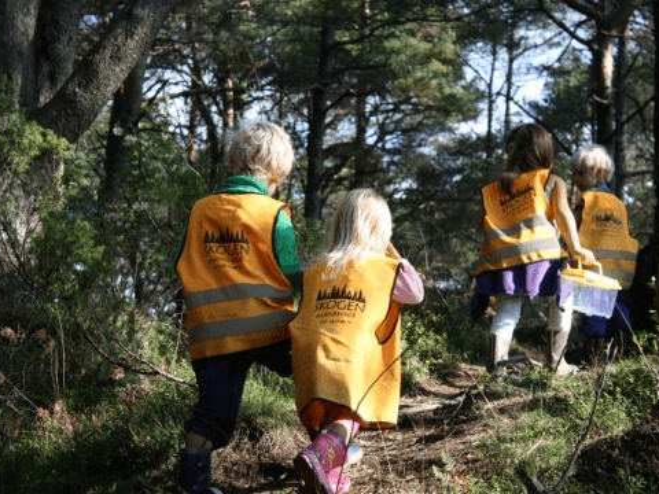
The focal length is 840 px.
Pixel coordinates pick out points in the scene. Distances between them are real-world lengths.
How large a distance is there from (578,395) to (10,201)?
11.5 ft

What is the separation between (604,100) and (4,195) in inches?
332

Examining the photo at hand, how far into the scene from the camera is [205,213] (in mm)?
3908

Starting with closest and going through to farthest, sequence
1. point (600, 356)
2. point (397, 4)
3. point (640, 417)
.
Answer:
point (640, 417) < point (600, 356) < point (397, 4)

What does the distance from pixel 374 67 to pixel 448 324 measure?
10.6 meters

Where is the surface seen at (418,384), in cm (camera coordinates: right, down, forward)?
(65, 102, 620)

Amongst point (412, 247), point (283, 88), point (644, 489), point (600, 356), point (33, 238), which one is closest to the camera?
point (644, 489)

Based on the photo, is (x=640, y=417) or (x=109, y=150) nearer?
(x=640, y=417)

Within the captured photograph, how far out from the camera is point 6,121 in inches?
213

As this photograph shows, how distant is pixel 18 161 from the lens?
17.1 ft

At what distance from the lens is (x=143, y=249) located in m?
5.59

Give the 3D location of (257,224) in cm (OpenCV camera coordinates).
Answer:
(-33, -10, 382)

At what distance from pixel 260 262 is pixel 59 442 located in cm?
149

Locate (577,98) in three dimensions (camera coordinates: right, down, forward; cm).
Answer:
(684, -411, 2318)

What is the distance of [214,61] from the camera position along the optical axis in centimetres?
1616

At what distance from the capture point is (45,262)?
4946 millimetres

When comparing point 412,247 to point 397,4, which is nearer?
point 412,247

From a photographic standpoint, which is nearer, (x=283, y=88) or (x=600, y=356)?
(x=600, y=356)

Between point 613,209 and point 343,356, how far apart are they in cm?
338

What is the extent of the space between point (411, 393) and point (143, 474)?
2379 millimetres

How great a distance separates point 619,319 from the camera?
632 cm

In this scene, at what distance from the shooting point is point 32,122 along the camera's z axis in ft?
17.3

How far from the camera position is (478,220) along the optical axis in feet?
19.0
